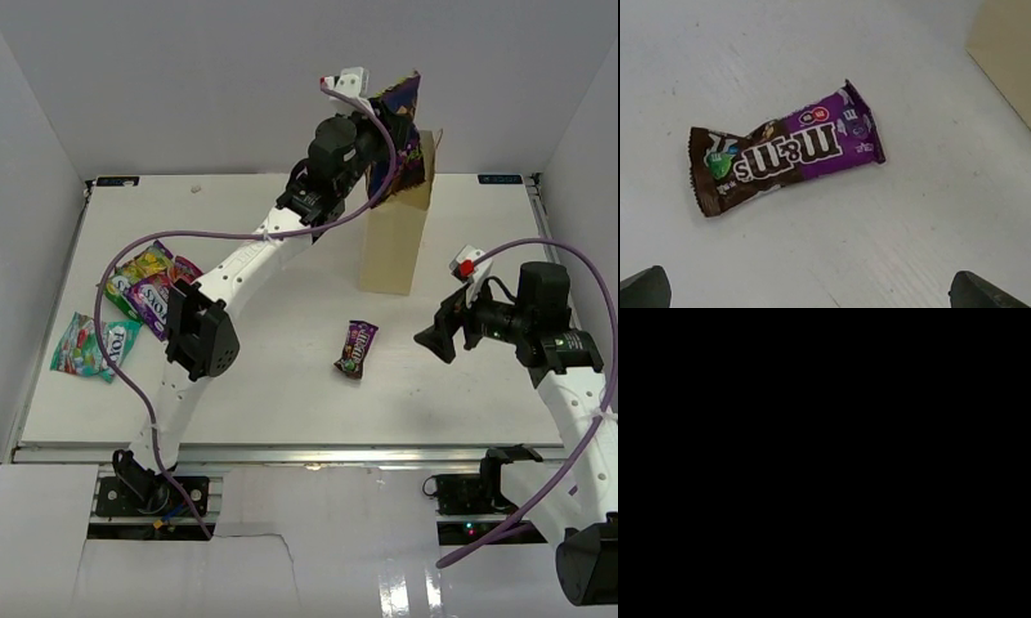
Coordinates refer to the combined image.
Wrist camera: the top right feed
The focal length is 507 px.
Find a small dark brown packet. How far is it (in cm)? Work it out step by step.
Position in the image: (785, 147)
Opposite edges: (691, 176), (873, 119)
Apparent span = √((873 − 691)² + (176 − 119)²) = 191 px
Real span ≈ 12.7 cm
Depth = focal length × real span ÷ apparent span = 507 × 12.7 ÷ 191 = 33.7 cm
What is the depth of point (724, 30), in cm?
38.0
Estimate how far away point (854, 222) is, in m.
0.34
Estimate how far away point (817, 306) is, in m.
0.33
